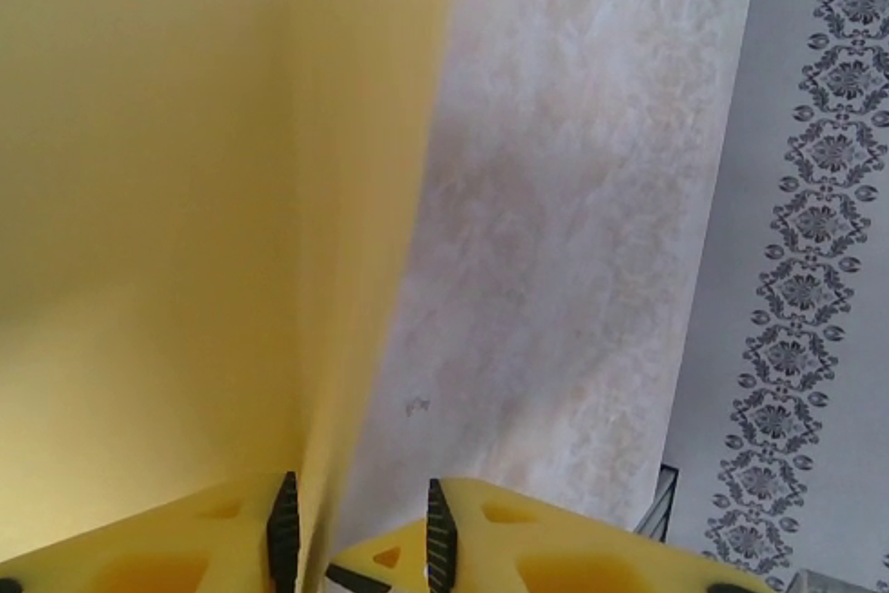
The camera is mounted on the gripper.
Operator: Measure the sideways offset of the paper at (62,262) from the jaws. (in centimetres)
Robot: Probably 5.0 centimetres left.
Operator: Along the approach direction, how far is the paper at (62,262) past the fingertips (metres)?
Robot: Still 0.035 metres.
